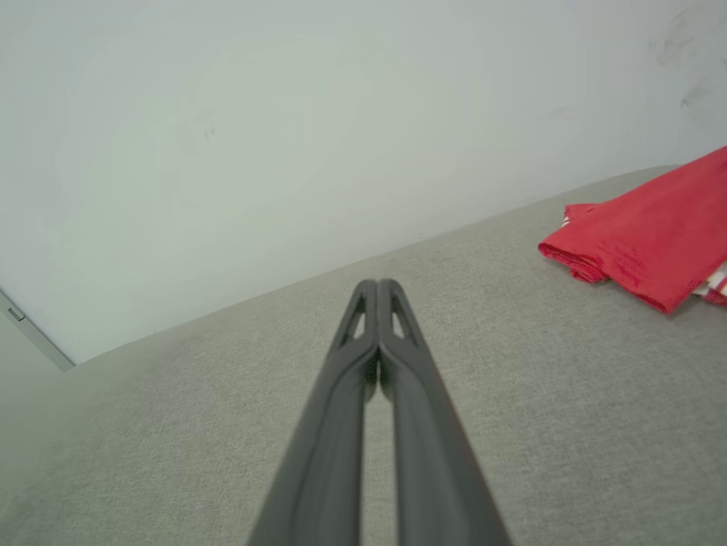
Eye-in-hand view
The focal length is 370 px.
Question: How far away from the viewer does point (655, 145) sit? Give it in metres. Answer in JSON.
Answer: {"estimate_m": 0.583}

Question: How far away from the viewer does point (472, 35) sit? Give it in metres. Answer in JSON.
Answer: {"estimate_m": 0.540}

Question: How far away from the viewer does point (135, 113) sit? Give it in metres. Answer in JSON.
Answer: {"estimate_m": 0.638}

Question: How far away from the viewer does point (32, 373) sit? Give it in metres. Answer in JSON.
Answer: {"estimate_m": 0.856}

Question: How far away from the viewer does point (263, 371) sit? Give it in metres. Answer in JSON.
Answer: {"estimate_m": 0.374}

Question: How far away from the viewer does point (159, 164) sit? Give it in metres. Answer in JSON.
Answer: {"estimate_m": 0.675}

